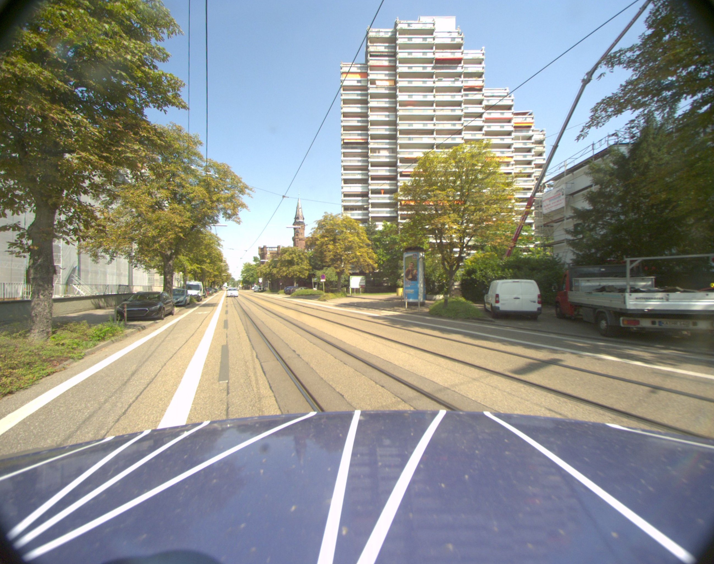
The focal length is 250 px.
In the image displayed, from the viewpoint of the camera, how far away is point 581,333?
26.0 feet

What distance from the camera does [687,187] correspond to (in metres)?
6.84

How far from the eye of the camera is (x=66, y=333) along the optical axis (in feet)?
22.7

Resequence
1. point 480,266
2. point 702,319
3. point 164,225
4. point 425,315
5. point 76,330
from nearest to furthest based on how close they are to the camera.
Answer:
point 702,319 < point 76,330 < point 425,315 < point 164,225 < point 480,266

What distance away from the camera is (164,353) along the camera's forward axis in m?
6.53

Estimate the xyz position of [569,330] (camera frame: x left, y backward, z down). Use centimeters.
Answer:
(-718, -844, 165)

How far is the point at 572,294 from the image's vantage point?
372 inches

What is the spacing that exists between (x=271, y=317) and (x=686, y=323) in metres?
14.6

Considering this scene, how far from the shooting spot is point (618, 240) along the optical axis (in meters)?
10.8

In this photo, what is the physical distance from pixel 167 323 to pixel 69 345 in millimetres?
6315

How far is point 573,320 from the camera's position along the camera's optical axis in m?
10.5

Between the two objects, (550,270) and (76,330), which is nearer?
(76,330)

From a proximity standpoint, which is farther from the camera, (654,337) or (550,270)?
(550,270)

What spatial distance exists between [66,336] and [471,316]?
1378 centimetres

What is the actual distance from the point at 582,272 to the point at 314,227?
1023 inches

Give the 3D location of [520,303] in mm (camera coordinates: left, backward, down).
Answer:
(-6797, -10380, 894)

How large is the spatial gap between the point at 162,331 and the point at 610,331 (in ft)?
50.0

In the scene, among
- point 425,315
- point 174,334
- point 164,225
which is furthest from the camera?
point 164,225

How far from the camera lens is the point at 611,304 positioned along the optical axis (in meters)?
6.83

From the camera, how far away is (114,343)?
303 inches

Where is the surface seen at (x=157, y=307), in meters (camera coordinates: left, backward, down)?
(10.20, -12.86, 1.30)

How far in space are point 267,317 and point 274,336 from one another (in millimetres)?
5693

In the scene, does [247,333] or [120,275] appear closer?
[247,333]
